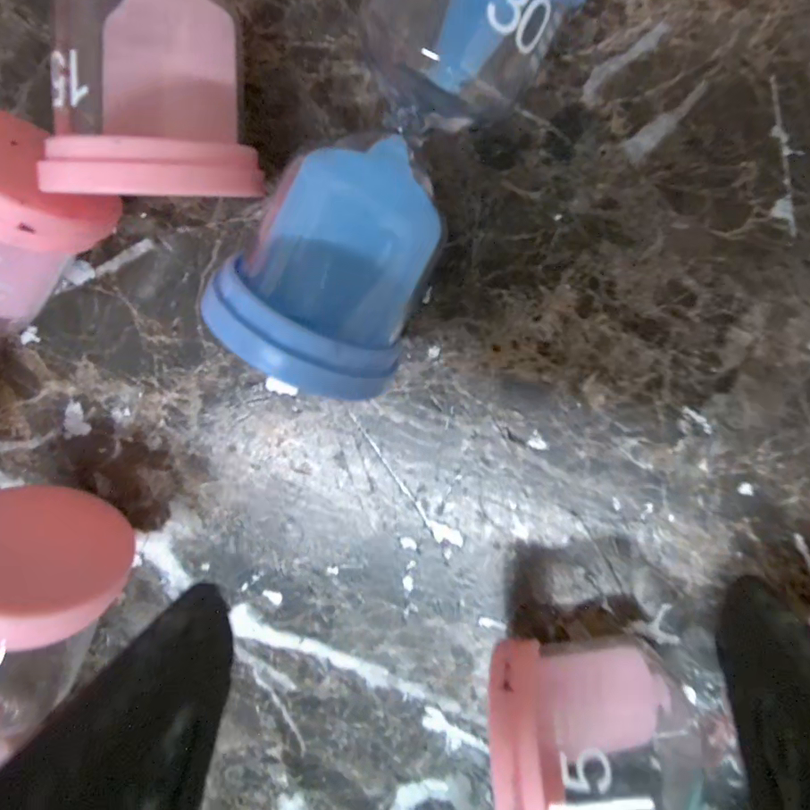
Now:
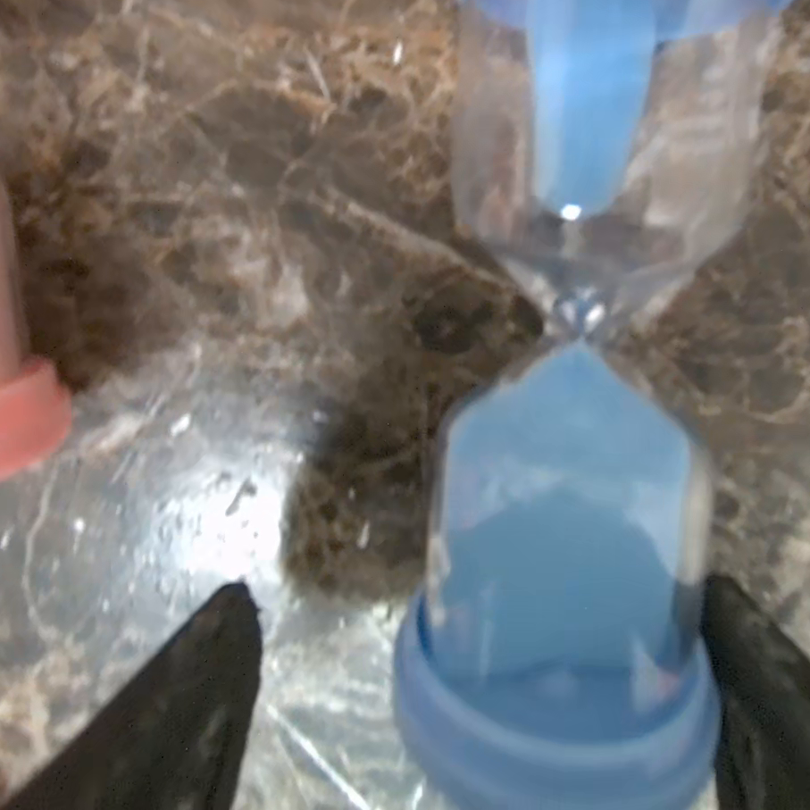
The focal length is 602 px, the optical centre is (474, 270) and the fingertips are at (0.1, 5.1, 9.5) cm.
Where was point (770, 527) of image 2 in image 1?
[719, 316]
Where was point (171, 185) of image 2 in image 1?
[321, 36]
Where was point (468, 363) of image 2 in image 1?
[510, 177]
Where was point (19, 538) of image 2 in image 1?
[195, 276]
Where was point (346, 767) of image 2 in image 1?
[399, 464]
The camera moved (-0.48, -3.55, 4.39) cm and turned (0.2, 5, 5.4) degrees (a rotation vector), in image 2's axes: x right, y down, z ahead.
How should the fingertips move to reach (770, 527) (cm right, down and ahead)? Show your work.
Match in image 1: (719, 316)
Lens distortion: small
With the camera's turn undone = (719, 316) rotated by (-0.2, -5, -5.4) degrees = (663, 297)
Parallax in y = 297 - 527 = -230 px
Pixels from centre = 297 - 270 = 27 px
Depth = (focal length * move down - pixels from centre * move ahead) / parallax = (602 * (-3.55) - 27 * 4.39) / (-230) = (-2137.1 - 118.53) / (-230) = -2255.63 / (-230) = 9.8 cm
Right of the camera ≈ 4.8 cm
Down from the camera ≈ 3.9 cm
Offset = (right, down, depth) - fingertips = (4.8, 3.9, 9.8) - (0.1, 5.1, 9.5) = (4.7, -1.2, 0.3) cm
Between the fingers? maybe
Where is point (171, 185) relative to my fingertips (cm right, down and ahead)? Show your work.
Match in image 1: (321, 36)
Lens distortion: small, but non-square pixels can throw off triangulation
Estimated depth ≈ 10.0 cm
Right of the camera = (x - centre x) * depth / focal length = (171 - 474) * 10.0 / 602 = -5.0 cm
Down from the camera = (y - centre y) * depth / focal length = (185 - 270) * 10.0 / 602 = -1.4 cm
Offset = (right, down, depth) - fingertips = (-5.0, -1.4, 10.0) - (0.1, 5.1, 9.5) = (-5.1, -6.5, 0.5) cm
Between the fingers? no
